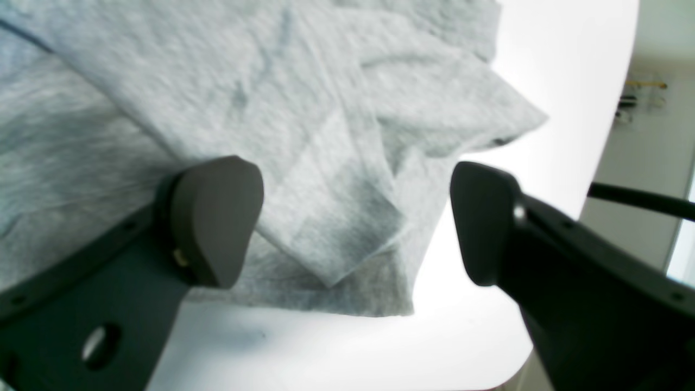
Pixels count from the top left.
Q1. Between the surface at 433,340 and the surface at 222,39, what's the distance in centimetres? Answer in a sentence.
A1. The direct distance between the surface at 433,340 and the surface at 222,39 works out to 23.1 centimeters.

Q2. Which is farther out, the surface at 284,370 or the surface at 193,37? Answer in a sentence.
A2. Between the surface at 284,370 and the surface at 193,37, the object deeper in the scene is the surface at 284,370.

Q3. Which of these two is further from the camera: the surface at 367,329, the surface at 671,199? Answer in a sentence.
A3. Between the surface at 671,199 and the surface at 367,329, the one that lies farther from the camera is the surface at 671,199.

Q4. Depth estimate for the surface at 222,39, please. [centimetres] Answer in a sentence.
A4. The distance between the lens and the surface at 222,39 is 12.4 centimeters.

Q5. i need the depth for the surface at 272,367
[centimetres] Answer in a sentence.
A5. By my estimate, the surface at 272,367 is 18.2 centimeters from the camera.

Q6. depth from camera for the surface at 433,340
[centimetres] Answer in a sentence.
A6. The surface at 433,340 appears at a camera distance of 22.3 centimeters.

